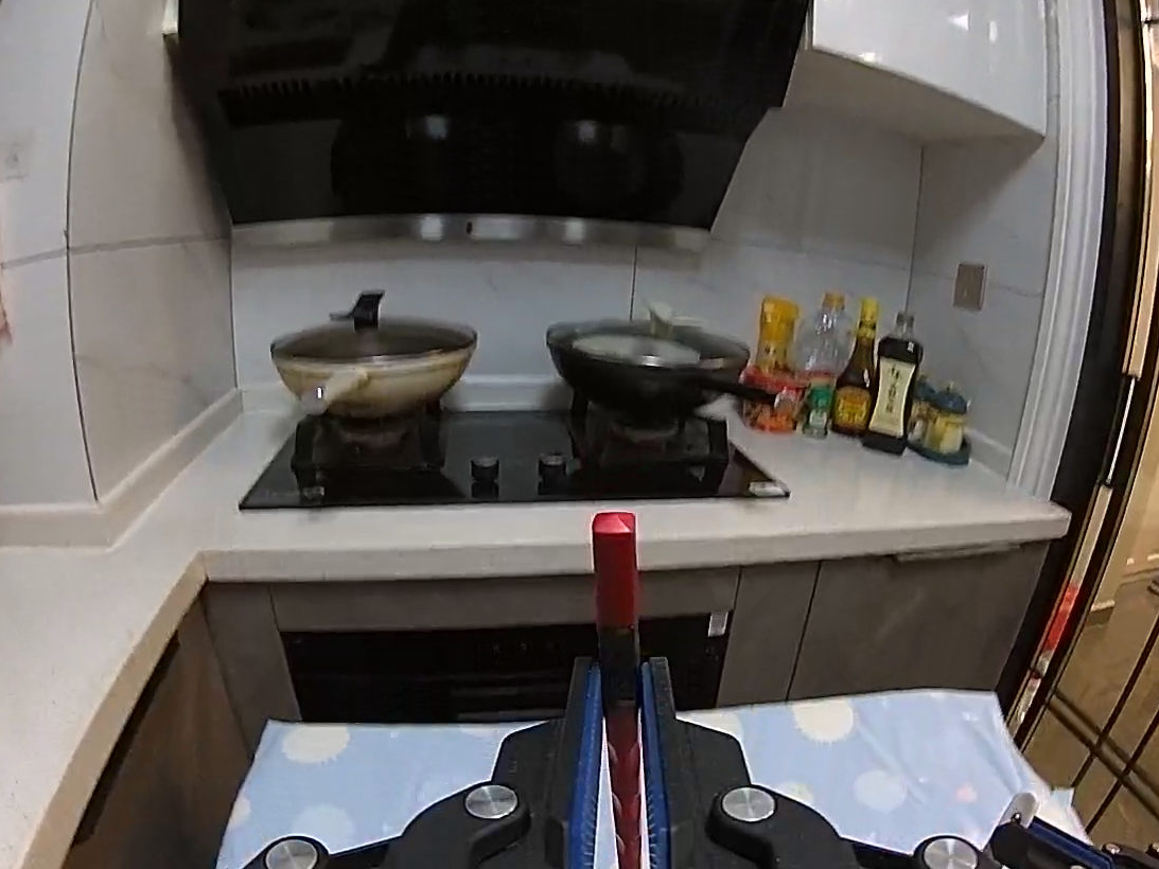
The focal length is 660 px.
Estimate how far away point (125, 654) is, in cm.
45.7
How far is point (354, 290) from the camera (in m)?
1.106
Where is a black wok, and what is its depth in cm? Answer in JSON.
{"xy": [645, 370], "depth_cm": 90.4}
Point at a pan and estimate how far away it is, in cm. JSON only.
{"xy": [362, 365], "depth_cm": 80.3}
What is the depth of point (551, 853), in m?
0.072
